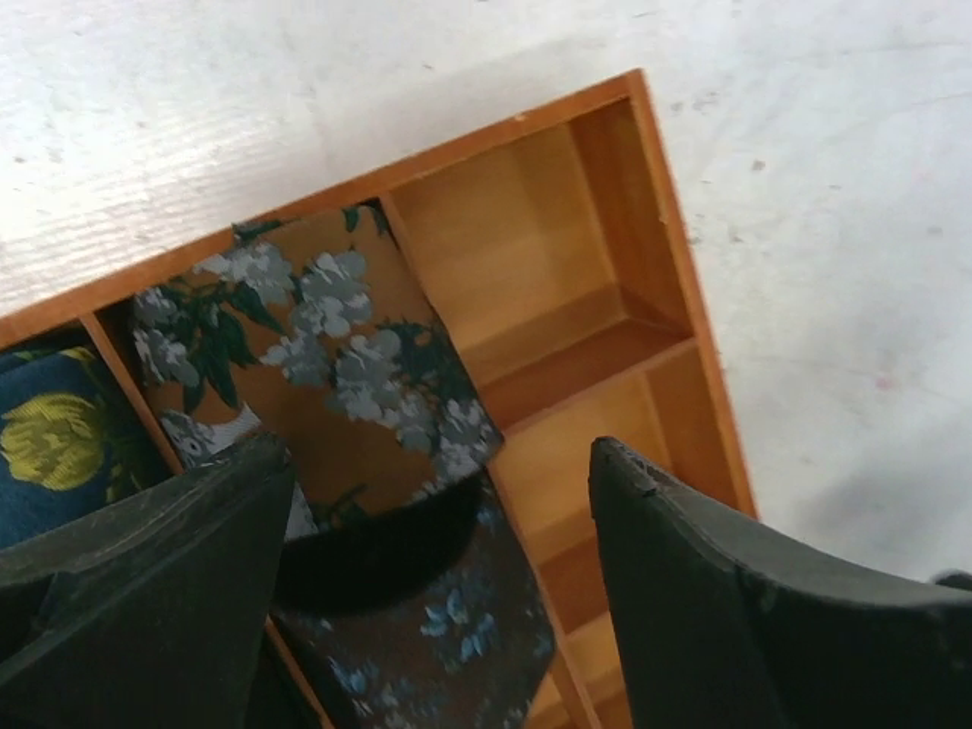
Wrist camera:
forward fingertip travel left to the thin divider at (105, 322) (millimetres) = 36
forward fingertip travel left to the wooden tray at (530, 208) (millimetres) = 119
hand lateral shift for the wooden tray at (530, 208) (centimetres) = 3.1 to the right
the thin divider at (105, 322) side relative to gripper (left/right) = left
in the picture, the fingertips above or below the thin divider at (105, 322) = below
